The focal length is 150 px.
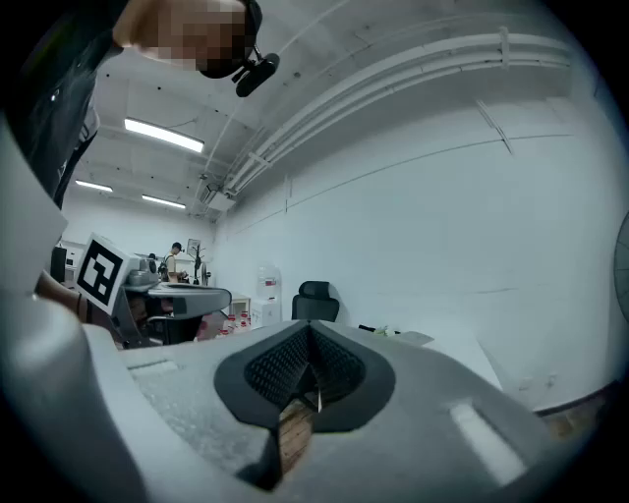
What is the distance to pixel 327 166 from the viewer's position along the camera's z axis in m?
1.67

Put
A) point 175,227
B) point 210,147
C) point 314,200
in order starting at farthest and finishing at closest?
point 175,227, point 210,147, point 314,200

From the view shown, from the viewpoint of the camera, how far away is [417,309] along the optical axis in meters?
0.88

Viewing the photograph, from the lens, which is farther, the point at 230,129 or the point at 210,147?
the point at 210,147

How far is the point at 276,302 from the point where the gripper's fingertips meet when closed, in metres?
1.91

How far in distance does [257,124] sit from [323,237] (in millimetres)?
2243

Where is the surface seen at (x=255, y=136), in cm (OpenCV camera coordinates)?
(-95.0, -192.8, 207.7)

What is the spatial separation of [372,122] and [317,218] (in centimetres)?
131.2

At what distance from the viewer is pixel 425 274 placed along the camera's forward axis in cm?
88.9

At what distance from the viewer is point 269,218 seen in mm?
2360

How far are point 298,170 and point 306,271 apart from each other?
148.7cm

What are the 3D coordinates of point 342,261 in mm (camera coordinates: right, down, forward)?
(297, 121, 1369)

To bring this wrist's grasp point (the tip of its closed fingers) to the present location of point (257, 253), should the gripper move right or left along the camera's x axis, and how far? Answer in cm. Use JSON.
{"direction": "left", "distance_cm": 90.2}

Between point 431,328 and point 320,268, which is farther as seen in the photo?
point 320,268

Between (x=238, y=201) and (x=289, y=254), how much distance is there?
8.903 feet

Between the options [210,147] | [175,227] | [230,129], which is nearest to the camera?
[230,129]

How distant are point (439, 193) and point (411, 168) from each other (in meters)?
0.33

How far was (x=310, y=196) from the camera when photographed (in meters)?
1.79

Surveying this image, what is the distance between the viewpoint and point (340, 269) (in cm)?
137.0

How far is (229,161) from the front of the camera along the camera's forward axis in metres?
2.78

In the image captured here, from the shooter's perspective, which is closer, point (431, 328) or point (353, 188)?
point (431, 328)

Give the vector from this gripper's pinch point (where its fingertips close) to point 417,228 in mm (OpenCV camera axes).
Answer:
(803, -207, 858)

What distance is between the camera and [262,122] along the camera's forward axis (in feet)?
6.24

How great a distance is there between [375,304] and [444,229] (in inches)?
30.08

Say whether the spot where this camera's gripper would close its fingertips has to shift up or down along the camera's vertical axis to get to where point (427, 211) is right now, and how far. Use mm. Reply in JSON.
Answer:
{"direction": "up", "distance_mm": 332}

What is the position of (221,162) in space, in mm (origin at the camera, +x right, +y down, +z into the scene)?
(-1922, -1866, 2645)

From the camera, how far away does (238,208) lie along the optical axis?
3503 millimetres
